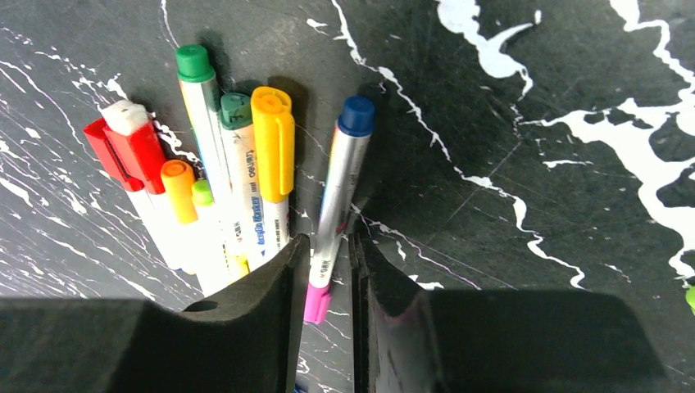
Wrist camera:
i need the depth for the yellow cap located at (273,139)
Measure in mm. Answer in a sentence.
Measured from the camera, the yellow cap located at (273,139) is 109mm away.
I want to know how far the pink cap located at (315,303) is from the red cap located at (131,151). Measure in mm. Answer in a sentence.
The segment joining the pink cap located at (315,303) and the red cap located at (131,151) has a length of 107mm.
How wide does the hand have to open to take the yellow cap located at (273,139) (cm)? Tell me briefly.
Measured across, the yellow cap located at (273,139) comes to 1.2cm.
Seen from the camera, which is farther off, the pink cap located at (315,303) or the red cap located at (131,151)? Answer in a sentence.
Checking the pink cap located at (315,303) against the red cap located at (131,151), the farther from the camera turns out to be the pink cap.
